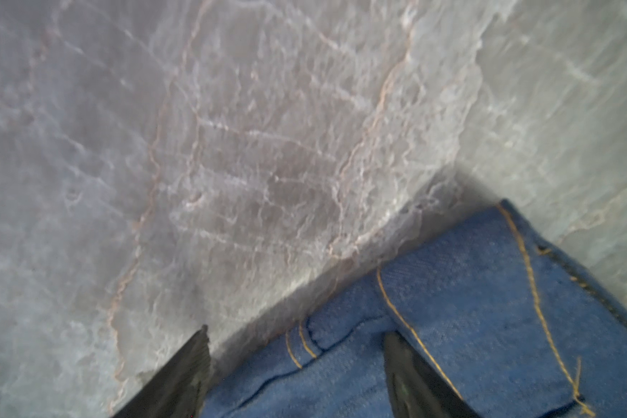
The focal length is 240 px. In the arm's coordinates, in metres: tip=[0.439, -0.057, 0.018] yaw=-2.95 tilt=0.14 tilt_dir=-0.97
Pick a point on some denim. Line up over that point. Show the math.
Denim: at (501, 311)
Going straight down, the gripper lands at: (291, 345)
Error right in the picture: about 0.073 m
Error up in the picture: about 0.019 m
Picture right, in the arm's axes = (cos(yaw), sin(yaw)) = (cos(-2.95), sin(-2.95)) = (-0.982, -0.190)
Picture up, in the arm's axes = (-sin(yaw), cos(yaw)) = (0.190, -0.982)
Move = error right * picture right + error up * picture up = 0.073 * (-0.982, -0.190) + 0.019 * (0.190, -0.982) = (-0.068, -0.033) m
New position = tip + move = (0.439, -0.057) + (-0.068, -0.033) = (0.371, -0.090) m
Distance to move = sqrt((-0.068)^2 + (-0.033)^2) = 0.076 m
Already lined up (within 0.02 m)? 0.076 >= 0.02, so no
